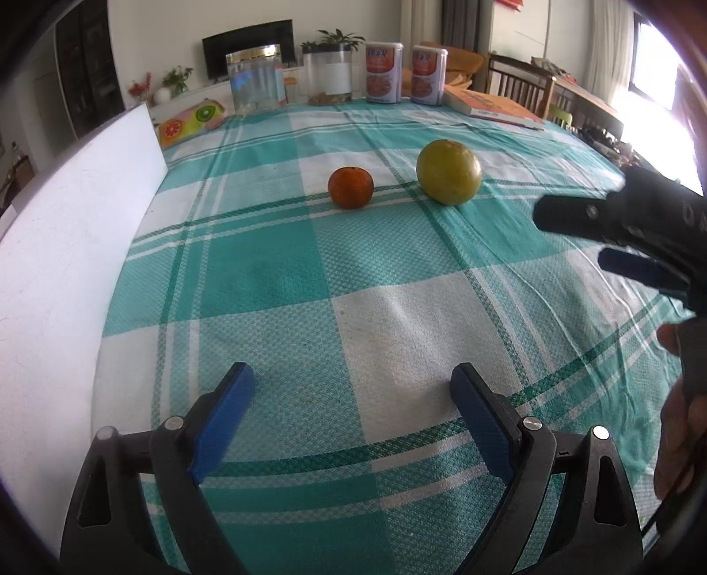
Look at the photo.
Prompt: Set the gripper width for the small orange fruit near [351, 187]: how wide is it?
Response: 32 millimetres.

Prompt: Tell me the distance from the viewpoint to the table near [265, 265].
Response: 154 millimetres.

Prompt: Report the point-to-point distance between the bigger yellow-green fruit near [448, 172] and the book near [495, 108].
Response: 388 millimetres.

